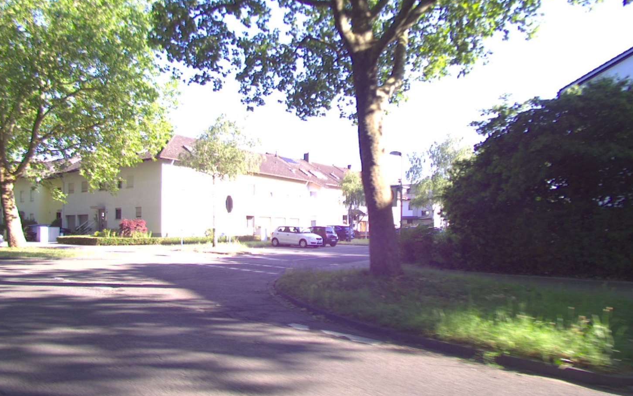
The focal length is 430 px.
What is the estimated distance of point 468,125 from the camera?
14.0 meters

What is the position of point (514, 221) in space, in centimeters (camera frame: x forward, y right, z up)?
(1300, 578, -67)

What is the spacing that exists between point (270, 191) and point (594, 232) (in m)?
36.3

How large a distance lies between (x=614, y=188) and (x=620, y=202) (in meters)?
0.50

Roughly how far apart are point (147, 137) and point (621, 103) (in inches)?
873

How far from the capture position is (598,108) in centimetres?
1150

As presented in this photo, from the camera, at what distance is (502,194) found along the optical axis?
13.3 m

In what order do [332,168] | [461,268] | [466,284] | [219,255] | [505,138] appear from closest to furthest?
[466,284] → [505,138] → [461,268] → [219,255] → [332,168]

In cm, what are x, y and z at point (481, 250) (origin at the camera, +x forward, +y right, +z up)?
(1387, 518, -161)

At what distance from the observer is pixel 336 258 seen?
2284 cm

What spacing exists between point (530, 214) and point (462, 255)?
2527 millimetres

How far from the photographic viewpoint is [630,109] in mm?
10922

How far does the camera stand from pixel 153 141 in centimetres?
2712

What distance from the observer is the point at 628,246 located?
11.5 metres

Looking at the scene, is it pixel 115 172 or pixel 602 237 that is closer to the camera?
pixel 602 237

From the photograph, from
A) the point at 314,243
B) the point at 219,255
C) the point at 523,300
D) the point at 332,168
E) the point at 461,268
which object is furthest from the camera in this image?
the point at 332,168

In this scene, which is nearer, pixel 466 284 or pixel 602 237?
pixel 466 284

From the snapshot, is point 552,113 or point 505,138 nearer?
point 552,113

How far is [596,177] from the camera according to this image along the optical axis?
12255mm

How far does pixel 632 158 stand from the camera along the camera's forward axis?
11.7m

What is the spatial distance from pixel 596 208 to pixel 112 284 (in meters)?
13.2

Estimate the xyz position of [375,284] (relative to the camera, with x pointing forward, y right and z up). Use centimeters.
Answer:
(854, 116, -165)

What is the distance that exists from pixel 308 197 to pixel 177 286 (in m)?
41.3
